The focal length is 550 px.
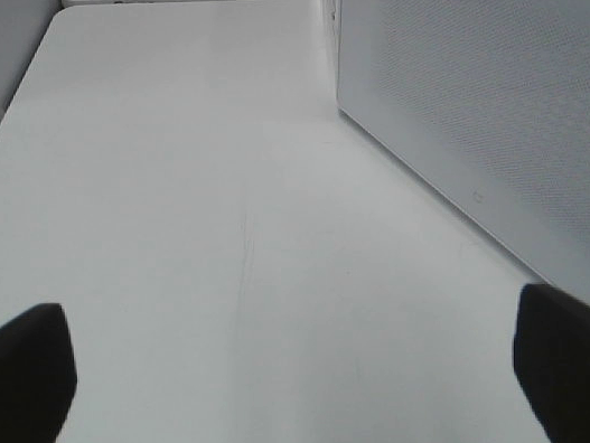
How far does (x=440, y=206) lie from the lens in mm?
473

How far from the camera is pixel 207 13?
67.0 cm

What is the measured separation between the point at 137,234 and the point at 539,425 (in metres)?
0.328

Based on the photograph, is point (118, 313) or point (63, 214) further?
point (63, 214)

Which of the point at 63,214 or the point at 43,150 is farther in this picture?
the point at 43,150

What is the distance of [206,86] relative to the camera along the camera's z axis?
0.582 meters

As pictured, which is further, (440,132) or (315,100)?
(315,100)

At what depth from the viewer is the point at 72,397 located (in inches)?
4.86

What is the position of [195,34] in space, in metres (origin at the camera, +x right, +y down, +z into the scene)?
(-0.117, -0.221, 0.644)

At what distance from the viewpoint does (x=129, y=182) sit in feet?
1.639

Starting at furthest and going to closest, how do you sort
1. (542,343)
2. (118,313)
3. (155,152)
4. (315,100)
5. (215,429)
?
(315,100)
(155,152)
(118,313)
(215,429)
(542,343)

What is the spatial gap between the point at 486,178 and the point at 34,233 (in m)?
0.367

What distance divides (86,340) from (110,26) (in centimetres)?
41.4

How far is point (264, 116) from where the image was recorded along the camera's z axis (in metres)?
0.550

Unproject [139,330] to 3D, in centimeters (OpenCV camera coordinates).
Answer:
(-11.4, 8.0, 41.0)

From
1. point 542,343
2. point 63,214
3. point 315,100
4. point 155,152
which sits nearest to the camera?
point 542,343

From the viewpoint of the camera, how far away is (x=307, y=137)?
0.531 meters

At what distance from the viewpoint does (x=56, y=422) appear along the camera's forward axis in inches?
4.52

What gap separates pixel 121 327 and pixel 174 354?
0.047 metres

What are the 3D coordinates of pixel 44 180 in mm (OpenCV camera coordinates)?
(-227, -37, 505)

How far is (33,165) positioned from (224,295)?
238 mm

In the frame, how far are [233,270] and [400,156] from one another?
18.1cm

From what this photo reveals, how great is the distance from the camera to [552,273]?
0.403 m
